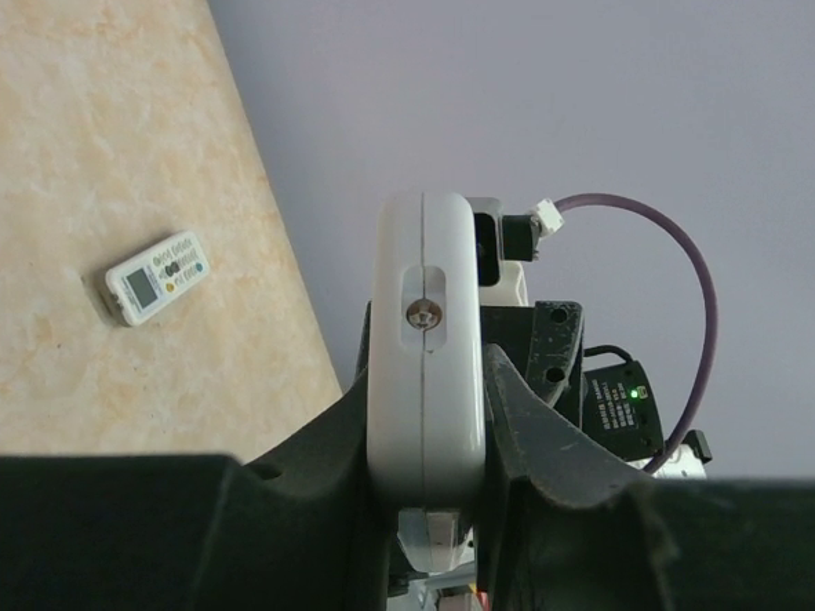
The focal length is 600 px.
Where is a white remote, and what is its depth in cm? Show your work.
Location: (153, 279)
Edges: (145, 250), (172, 303)
Size in the image = sqrt((172 - 145)^2 + (303 - 250)^2) = 59 px
Real size ≈ 5.0 cm
Depth = focal length * real size / size in the image = 600 * 5.0 / 59 = 50.8 cm
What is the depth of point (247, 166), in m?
0.769
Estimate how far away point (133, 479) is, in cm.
3.4
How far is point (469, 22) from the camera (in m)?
0.792
